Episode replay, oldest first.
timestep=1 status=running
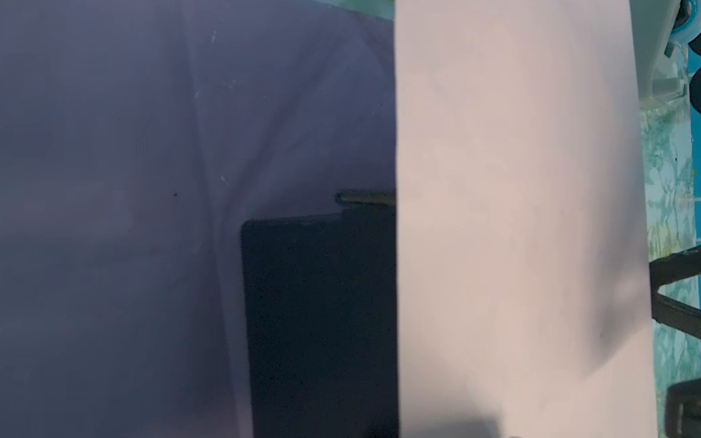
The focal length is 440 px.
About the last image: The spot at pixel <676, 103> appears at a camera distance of 49.3 cm.
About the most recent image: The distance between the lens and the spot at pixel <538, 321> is 10.0 cm.
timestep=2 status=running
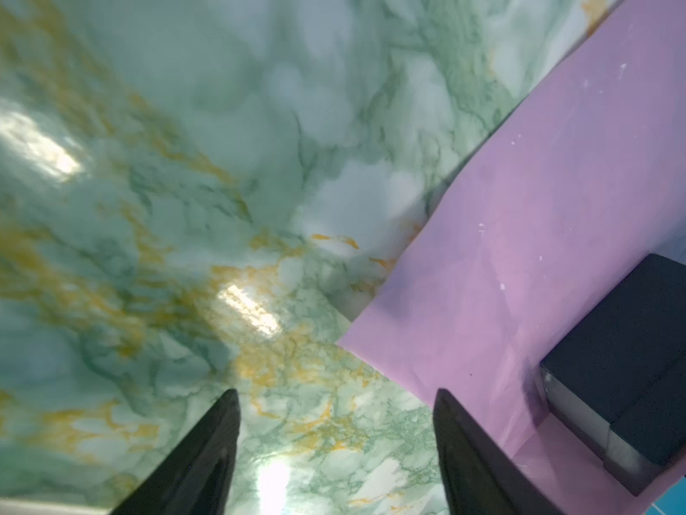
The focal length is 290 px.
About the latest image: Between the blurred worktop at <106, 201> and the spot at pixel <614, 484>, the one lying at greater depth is the spot at pixel <614, 484>.
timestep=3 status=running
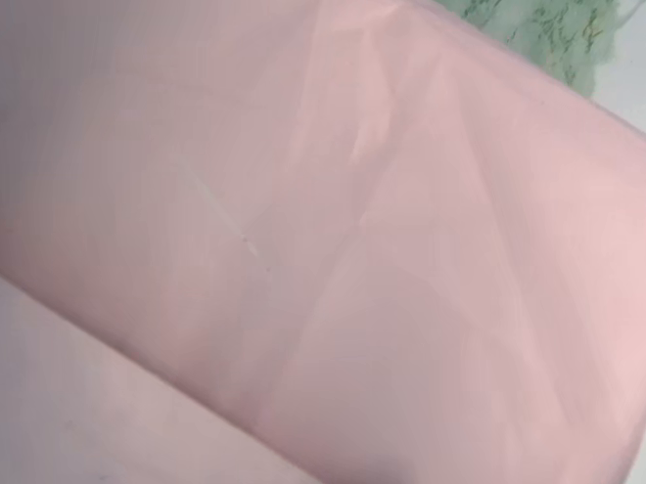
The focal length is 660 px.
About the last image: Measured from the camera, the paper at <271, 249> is 10.4 cm away.
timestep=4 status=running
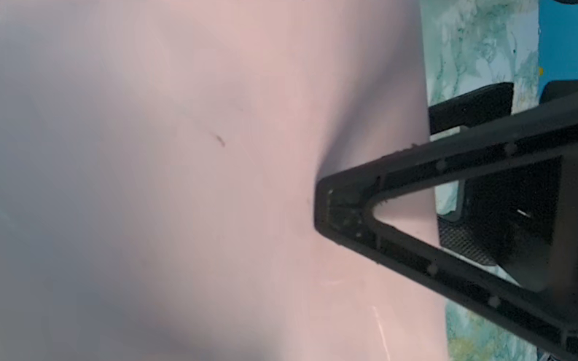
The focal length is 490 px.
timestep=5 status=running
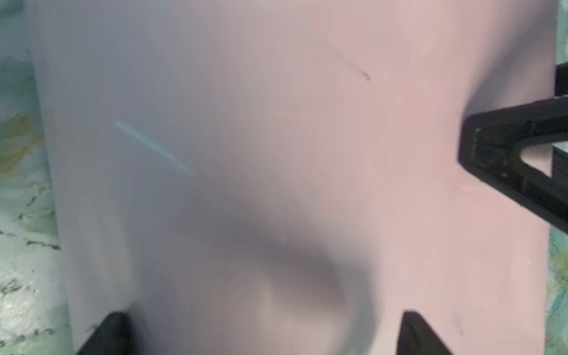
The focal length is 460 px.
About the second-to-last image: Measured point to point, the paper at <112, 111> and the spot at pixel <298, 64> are 4.8 cm apart.
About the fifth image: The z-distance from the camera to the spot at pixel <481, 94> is 12.5 cm.
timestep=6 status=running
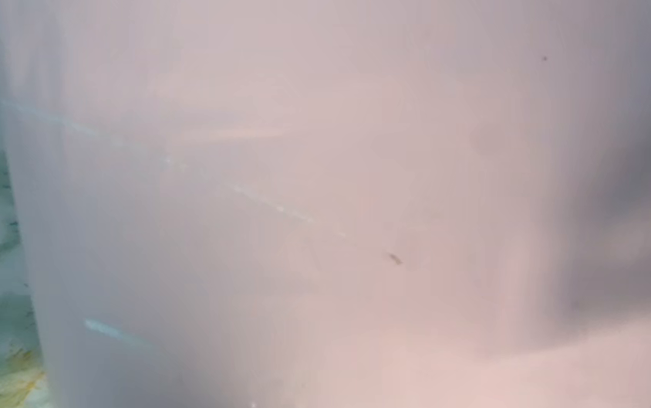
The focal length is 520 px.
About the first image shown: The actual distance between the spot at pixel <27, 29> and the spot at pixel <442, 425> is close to 11.7 cm.
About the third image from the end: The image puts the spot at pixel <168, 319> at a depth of 9.2 cm.
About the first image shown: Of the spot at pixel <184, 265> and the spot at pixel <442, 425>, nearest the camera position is the spot at pixel <442, 425>.
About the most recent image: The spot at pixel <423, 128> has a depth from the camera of 10.1 cm.
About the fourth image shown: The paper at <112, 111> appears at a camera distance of 8.6 cm.
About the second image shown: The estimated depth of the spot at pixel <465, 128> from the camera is 10.2 cm.
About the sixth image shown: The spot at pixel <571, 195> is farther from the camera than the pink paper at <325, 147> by 3.0 cm.
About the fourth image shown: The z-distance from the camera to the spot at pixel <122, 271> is 9.0 cm.
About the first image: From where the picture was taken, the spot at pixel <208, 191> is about 13.2 cm away.
